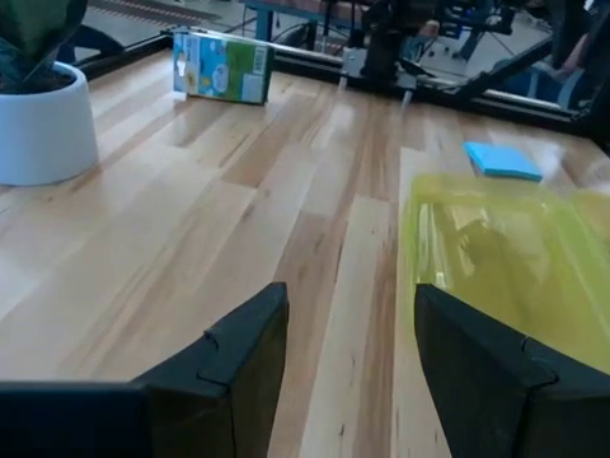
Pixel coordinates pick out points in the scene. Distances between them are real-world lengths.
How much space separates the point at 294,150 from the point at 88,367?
1.011 feet

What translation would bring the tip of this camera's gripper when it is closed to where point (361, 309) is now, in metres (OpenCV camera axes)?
(0.023, 0.033, 0.161)

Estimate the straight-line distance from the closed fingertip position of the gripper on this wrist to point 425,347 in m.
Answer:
0.021

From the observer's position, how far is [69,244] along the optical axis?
0.930ft

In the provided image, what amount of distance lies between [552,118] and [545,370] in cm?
72.2

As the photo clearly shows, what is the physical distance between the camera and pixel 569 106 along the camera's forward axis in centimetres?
66.4

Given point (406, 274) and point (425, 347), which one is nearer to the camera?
point (425, 347)

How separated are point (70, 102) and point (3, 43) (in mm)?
53

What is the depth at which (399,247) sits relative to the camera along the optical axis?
1.097ft

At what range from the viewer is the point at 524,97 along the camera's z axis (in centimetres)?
70.0

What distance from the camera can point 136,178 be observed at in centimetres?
36.5

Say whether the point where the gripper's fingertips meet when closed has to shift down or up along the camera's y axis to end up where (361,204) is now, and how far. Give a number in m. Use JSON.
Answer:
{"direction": "up", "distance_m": 0.043}

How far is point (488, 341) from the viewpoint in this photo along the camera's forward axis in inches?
2.80

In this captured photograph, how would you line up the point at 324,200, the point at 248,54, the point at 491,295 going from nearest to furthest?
the point at 491,295 < the point at 324,200 < the point at 248,54

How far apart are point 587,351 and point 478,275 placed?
87 mm

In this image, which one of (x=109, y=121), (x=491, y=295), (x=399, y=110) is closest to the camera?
(x=491, y=295)

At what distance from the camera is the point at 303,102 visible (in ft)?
1.940

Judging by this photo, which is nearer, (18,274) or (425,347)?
(425,347)

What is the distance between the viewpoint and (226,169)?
1.316 ft

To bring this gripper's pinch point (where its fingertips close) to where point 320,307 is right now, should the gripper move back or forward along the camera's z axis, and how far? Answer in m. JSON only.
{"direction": "forward", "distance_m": 0.159}

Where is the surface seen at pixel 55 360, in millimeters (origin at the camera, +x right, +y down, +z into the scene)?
(-126, 67, 211)

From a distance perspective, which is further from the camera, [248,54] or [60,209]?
[248,54]

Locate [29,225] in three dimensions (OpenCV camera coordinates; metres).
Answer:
(-0.193, -0.002, 0.294)

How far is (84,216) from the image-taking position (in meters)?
0.311

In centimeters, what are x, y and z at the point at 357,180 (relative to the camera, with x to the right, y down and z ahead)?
(5.5, -5.0, 42.2)

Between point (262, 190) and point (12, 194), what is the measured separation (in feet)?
0.639

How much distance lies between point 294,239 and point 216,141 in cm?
18.2
